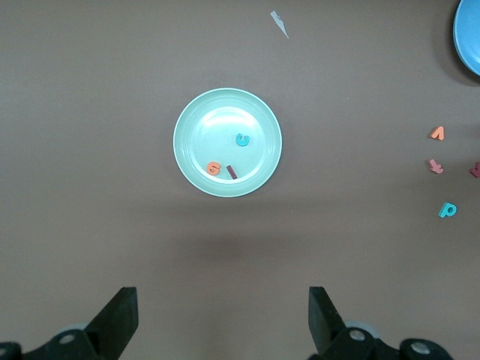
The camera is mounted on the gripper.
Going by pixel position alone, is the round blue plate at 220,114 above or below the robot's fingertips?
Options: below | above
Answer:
above
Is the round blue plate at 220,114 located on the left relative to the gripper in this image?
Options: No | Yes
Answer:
Yes
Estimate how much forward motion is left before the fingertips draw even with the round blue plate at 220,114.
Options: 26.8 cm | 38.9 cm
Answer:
38.9 cm
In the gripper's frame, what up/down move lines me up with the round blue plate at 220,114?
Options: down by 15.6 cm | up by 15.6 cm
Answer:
up by 15.6 cm
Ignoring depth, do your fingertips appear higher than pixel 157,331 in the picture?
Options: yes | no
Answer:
yes
